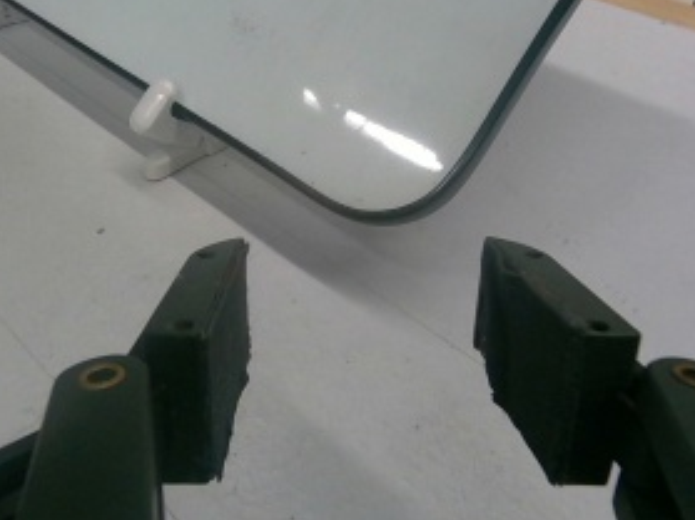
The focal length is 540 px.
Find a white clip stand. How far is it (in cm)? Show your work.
Location: (185, 143)
Edge pixels: (149, 89), (187, 164)
Apparent size = √((187 − 149)² + (164 − 89)²) = 84 px
Real size ≈ 3.4 cm
Distance = focal length × real size / apparent size = 540 × 3.4 / 84 = 21.9 cm
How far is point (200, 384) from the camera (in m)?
0.072
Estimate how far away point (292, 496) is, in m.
0.142
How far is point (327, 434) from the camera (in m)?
0.153
